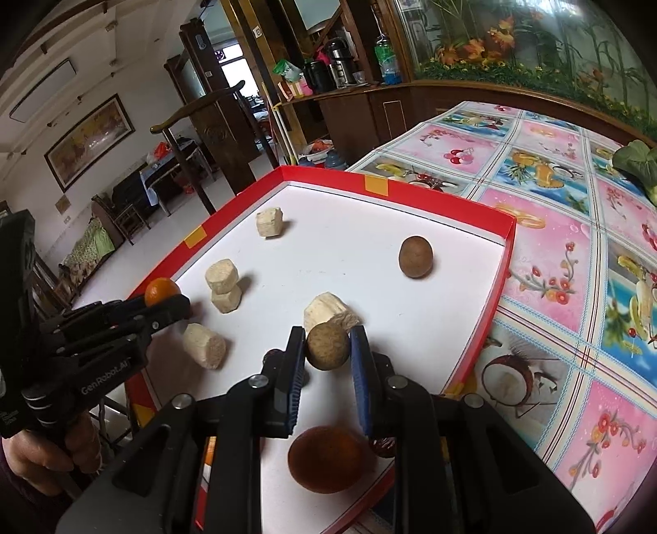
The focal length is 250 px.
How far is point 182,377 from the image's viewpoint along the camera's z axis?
0.504 ft

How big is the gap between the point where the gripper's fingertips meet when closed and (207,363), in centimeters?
8.3

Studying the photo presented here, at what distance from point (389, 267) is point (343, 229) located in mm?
59

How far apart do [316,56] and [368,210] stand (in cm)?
192.2

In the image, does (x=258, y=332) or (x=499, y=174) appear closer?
(x=258, y=332)

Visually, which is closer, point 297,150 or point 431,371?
point 431,371

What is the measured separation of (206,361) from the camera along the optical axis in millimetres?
143

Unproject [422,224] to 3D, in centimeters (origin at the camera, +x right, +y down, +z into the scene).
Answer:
(7.9, -3.8, 19.3)

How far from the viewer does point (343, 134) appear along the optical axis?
146.5 centimetres

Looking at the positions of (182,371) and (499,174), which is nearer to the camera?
(182,371)

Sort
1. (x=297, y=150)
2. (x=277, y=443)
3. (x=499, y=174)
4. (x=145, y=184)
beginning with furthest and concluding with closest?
(x=145, y=184) > (x=297, y=150) > (x=499, y=174) > (x=277, y=443)

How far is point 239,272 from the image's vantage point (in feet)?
0.70

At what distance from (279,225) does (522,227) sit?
0.22 m

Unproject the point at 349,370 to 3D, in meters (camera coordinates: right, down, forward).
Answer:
(0.013, 0.055, 0.131)

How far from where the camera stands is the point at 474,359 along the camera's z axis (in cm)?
9.3

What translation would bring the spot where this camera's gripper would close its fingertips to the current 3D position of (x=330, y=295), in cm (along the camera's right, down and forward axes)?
(0.2, -2.3, 1.0)

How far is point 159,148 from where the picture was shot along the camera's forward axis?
273.9 centimetres

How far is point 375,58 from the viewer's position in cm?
103.0

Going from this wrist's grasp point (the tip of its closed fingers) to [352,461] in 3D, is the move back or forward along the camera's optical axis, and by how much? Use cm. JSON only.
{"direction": "back", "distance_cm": 4.7}

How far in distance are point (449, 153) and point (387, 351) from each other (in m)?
0.28

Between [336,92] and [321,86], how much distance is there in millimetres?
157

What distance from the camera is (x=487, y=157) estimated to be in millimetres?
254

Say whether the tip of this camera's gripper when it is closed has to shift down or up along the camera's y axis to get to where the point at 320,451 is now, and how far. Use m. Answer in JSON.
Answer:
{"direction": "down", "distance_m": 0.037}

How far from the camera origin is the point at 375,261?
0.18 m

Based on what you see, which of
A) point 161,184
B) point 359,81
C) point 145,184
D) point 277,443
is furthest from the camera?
point 161,184

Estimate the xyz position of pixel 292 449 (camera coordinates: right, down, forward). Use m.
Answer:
(-0.014, 0.077, 0.089)

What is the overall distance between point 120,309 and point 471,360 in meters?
0.23
